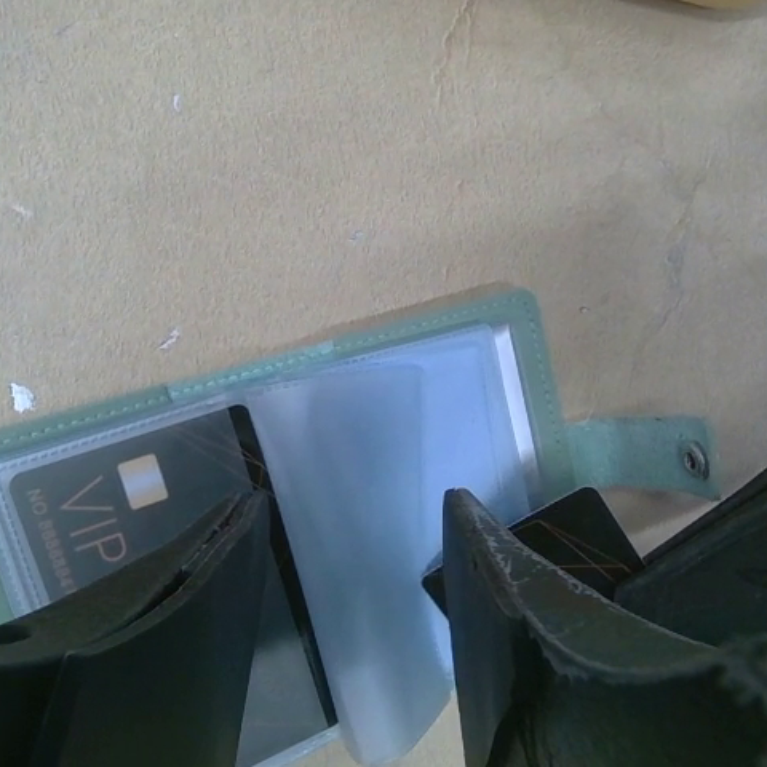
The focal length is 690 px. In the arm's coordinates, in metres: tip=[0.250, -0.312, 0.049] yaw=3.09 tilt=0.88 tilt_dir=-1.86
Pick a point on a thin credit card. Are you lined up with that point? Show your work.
Thin credit card: pixel (107, 502)
Going straight down, the gripper lands at: (330, 491)
Offset right in the picture ≈ -0.051 m
Offset up in the picture ≈ -0.001 m
Picture right, in the arm's axes = (cos(yaw), sin(yaw)) = (cos(3.09), sin(3.09)) = (-0.999, 0.052)
Picture up, in the arm's axes = (-sin(yaw), cos(yaw)) = (-0.052, -0.999)
Move = offset right * picture right + offset up * picture up = -0.051 * (-0.999, 0.052) + (-0.001) * (-0.052, -0.999) = (0.051, -0.002) m
Target = tip + move = (0.250, -0.312) + (0.051, -0.002) = (0.301, -0.314) m
Distance to move = sqrt(0.051^2 + (-0.002)^2) = 0.051 m
Lined up (within 0.02 m)? 0.051 >= 0.02, so no
